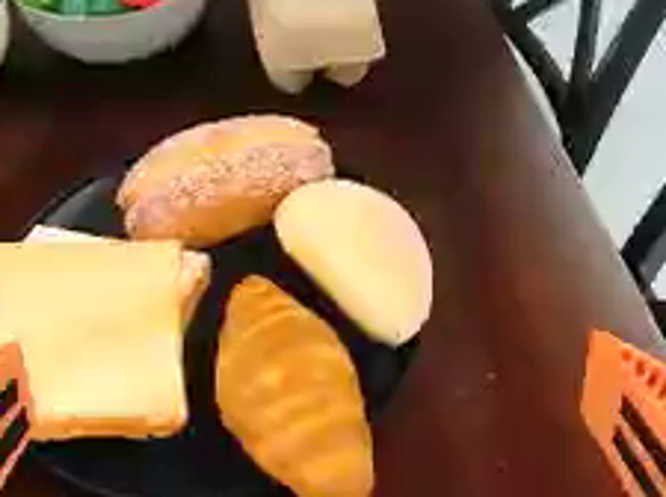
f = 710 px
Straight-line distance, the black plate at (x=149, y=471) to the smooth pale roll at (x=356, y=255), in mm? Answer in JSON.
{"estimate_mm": 152}
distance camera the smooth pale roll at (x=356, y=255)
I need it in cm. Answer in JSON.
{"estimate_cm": 38.5}
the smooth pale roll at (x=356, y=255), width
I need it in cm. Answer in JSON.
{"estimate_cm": 6.3}
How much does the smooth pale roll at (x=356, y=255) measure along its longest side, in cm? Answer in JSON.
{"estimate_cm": 10.4}
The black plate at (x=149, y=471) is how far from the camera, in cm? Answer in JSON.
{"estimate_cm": 34.8}
